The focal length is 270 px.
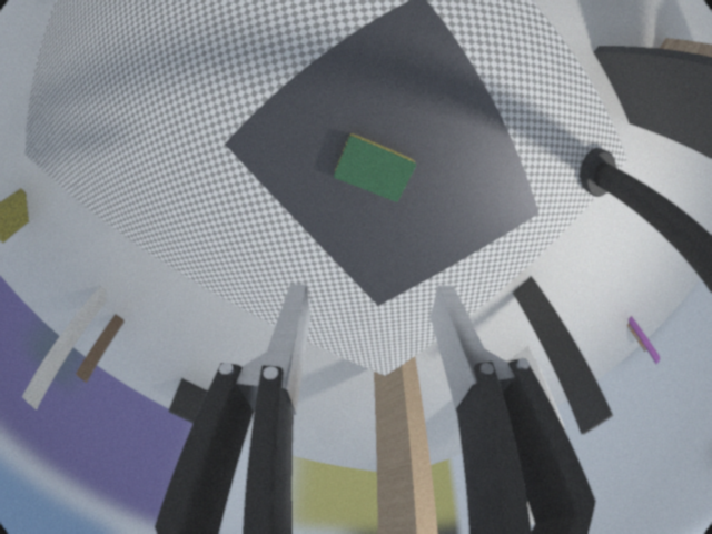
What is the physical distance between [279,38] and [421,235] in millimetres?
361

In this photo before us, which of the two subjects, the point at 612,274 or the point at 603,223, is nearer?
the point at 603,223

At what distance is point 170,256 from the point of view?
455mm

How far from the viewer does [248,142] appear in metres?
0.34

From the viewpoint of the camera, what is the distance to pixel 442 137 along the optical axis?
335mm

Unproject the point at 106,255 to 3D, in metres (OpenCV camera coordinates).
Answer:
(-1.909, -0.089, 1.463)

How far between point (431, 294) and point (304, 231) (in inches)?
10.21

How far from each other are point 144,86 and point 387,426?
173.4cm

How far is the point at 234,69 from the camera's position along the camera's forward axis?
0.28m

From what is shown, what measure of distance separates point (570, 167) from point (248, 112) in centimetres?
51.4

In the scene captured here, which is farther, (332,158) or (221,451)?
(332,158)

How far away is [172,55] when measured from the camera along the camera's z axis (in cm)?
24.8

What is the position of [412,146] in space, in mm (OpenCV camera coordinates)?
(77, -166, 345)

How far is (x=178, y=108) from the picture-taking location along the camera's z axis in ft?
0.98

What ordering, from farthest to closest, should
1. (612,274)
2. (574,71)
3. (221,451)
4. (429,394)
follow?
(429,394), (612,274), (574,71), (221,451)

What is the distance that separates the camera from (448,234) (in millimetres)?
425

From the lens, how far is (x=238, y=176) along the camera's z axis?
1.214ft
